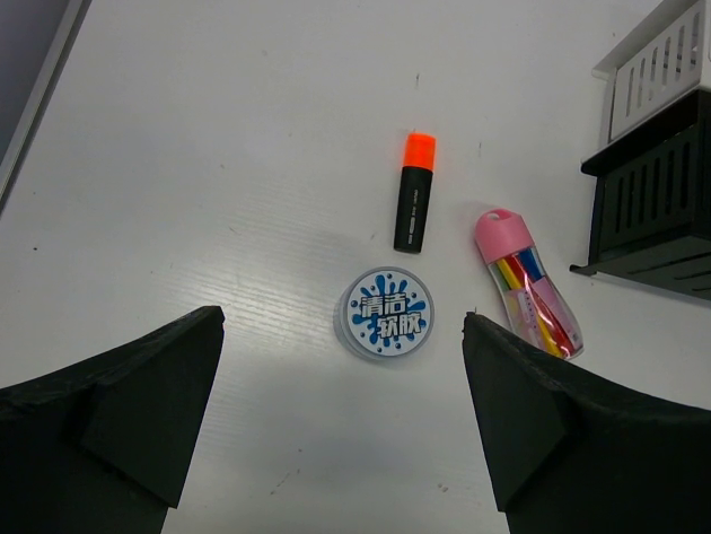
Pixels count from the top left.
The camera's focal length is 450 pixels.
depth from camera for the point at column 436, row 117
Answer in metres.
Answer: 0.410 metres
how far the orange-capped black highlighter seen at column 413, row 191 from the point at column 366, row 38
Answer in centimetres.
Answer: 16.0 centimetres
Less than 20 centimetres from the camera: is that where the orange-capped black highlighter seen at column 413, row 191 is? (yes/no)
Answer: no
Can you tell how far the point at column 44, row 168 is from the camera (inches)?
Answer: 14.0 inches
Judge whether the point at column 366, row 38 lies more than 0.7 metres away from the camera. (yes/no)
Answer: no
